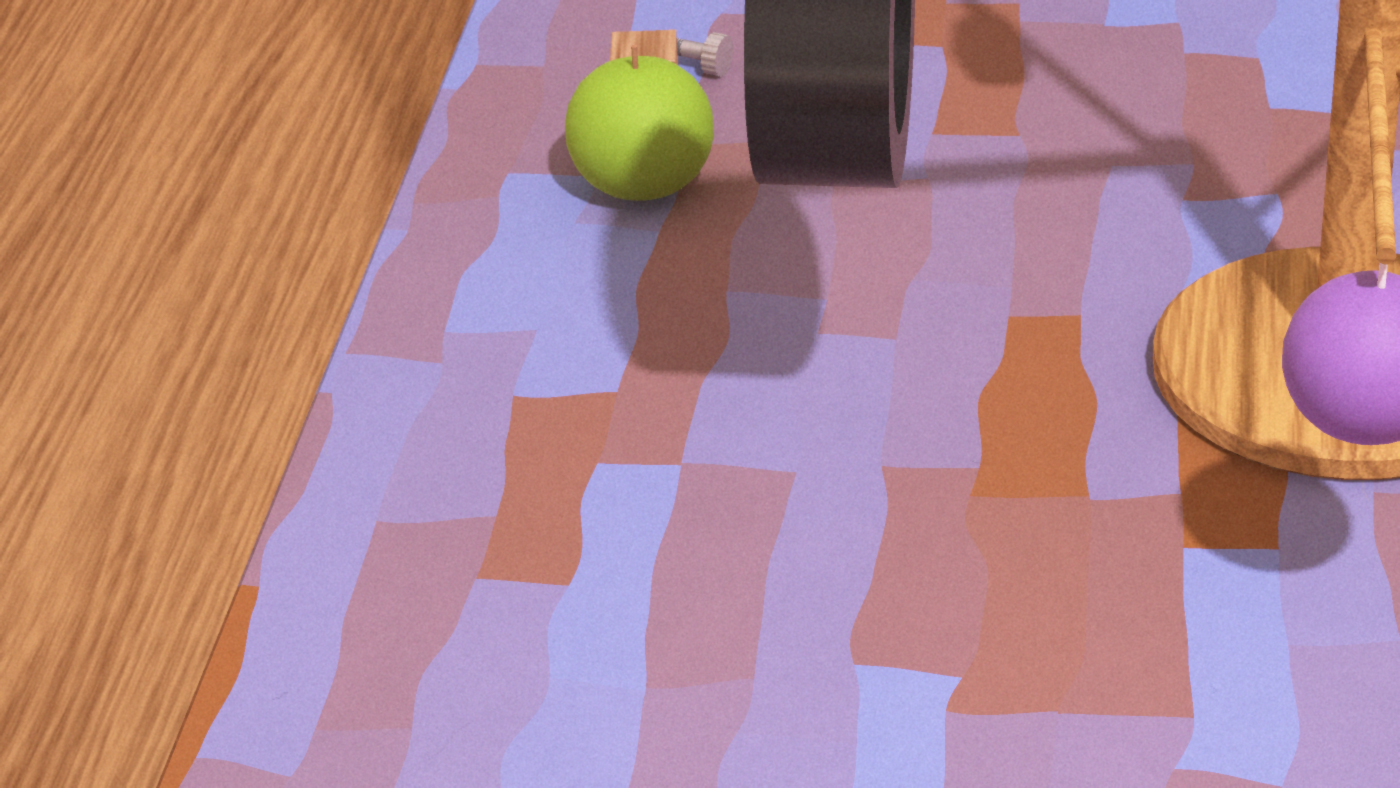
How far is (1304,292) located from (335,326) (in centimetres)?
139.0

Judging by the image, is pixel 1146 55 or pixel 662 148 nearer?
pixel 662 148

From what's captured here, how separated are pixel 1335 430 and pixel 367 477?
369mm

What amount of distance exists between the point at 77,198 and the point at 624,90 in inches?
58.44

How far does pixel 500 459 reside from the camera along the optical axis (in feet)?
3.89

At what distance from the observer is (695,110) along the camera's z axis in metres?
1.31

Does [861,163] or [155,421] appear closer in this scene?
[861,163]

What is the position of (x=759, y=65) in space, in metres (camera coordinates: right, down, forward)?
(0.020, -0.109, 1.039)

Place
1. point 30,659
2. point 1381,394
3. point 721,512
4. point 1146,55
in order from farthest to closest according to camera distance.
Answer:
1. point 30,659
2. point 1146,55
3. point 721,512
4. point 1381,394

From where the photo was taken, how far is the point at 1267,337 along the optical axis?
47.36 inches

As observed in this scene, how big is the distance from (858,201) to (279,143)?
150.3cm

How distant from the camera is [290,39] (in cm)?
291.4

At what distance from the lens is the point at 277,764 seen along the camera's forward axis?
1.05 m

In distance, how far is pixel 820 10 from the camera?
103.2cm

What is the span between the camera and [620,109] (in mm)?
1296

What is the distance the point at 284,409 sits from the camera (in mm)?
2421

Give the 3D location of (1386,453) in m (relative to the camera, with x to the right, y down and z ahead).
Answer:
(0.249, 0.022, 1.141)
